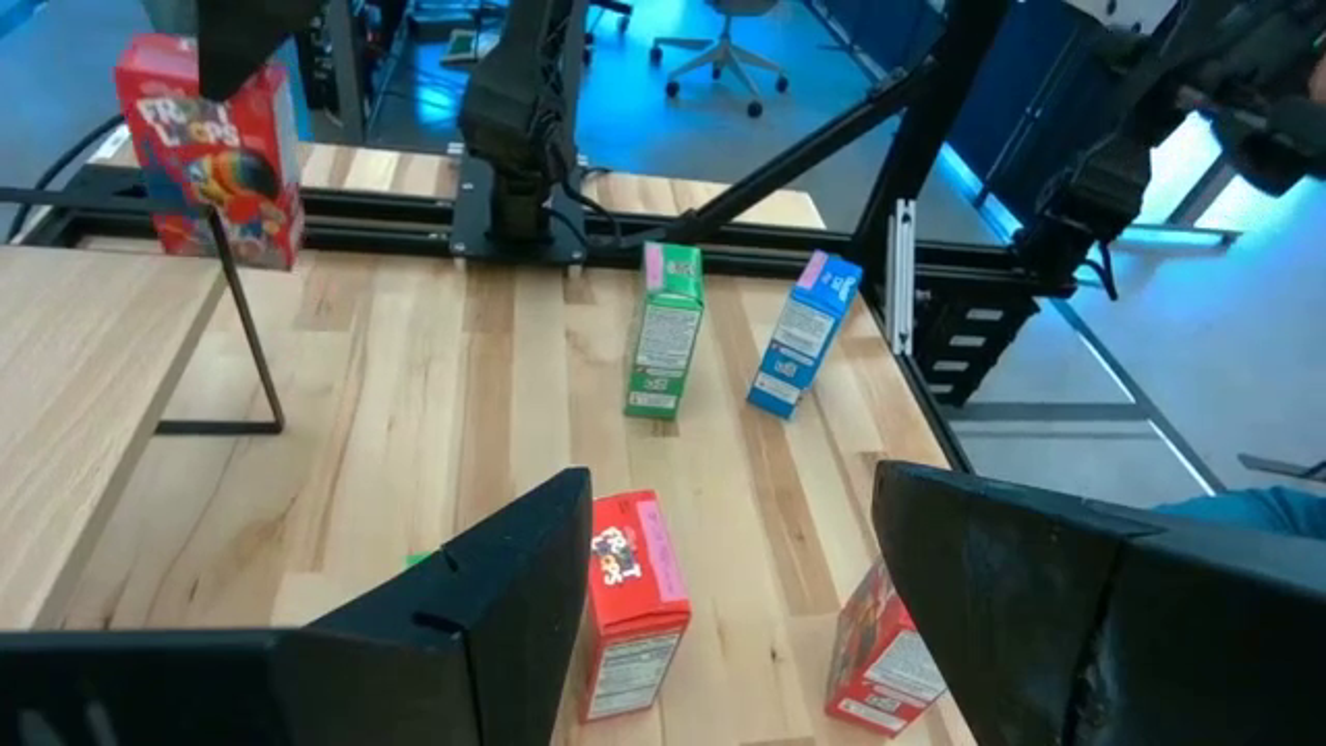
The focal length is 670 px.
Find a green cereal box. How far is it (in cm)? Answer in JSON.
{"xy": [670, 313], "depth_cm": 46.8}
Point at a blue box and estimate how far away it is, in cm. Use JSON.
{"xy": [821, 297], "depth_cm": 50.6}
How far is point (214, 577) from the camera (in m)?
0.395
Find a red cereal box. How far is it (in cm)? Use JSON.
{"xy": [885, 682], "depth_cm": 36.7}
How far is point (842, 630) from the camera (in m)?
0.440
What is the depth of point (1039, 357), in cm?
258.4
